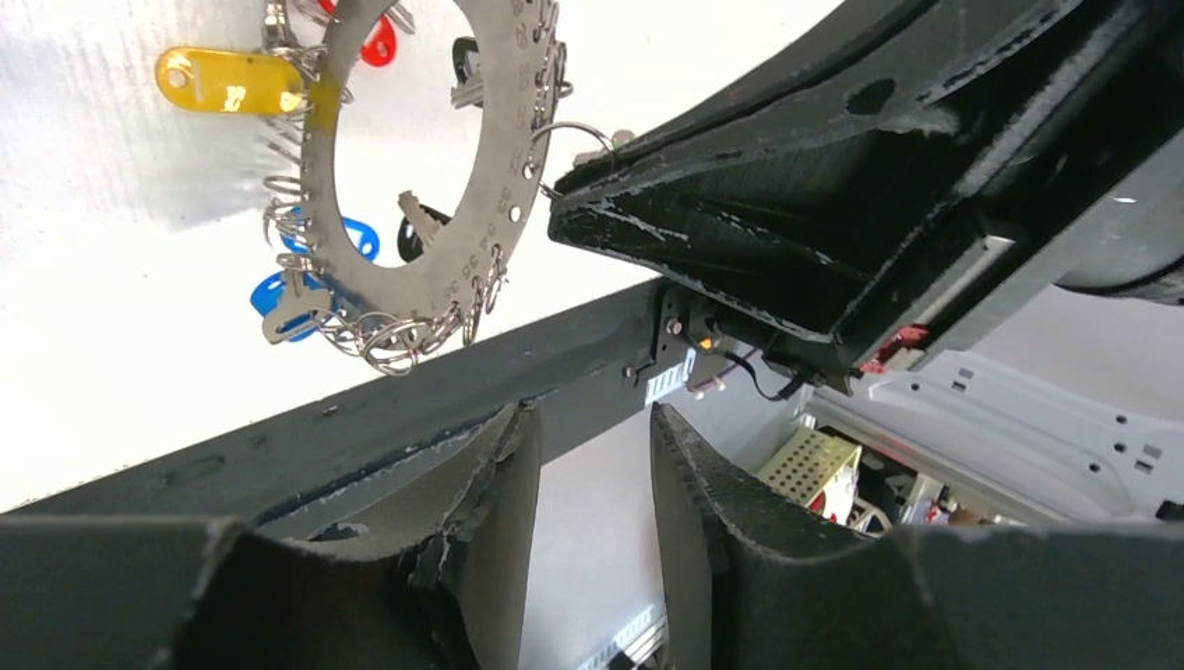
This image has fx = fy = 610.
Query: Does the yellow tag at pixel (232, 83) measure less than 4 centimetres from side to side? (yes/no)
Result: Yes
